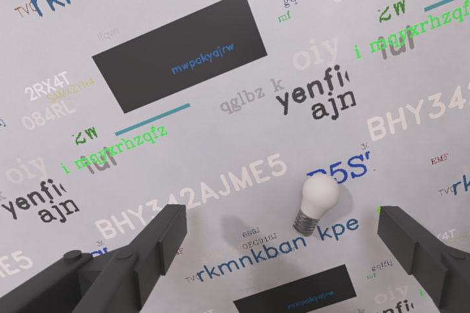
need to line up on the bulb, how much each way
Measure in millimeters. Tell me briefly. Approximately 16 mm right and 5 mm up.
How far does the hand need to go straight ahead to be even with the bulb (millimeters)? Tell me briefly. 8 mm ahead.
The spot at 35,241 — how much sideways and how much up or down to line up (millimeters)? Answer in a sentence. The offset is 140 mm left and 26 mm down.
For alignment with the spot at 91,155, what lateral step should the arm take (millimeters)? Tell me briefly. Something like 98 mm left.
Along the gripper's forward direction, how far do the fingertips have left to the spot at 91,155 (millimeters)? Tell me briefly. Around 24 mm to go.
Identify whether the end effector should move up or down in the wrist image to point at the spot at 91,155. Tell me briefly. Direction: up.
